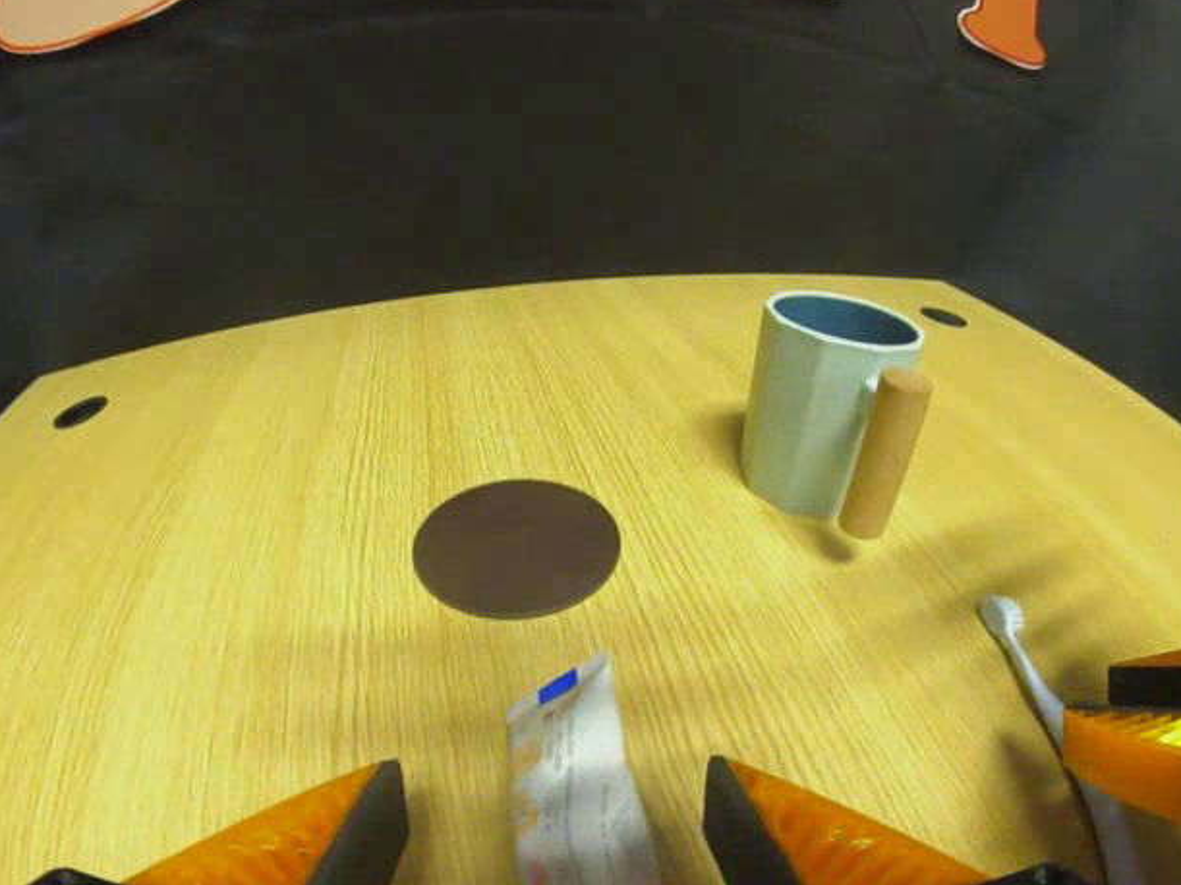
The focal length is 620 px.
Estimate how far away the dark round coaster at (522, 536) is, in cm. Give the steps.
True size: about 9.0 cm
Edges: (414, 548), (619, 548)
Apparent size = 619 - 414 = 205 px
Distance from the camera = focal length * true size / apparent size = 620 * 9.0 / 205 = 27.2 cm
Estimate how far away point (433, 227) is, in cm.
52.1
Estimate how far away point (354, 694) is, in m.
0.21
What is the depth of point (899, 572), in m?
0.24
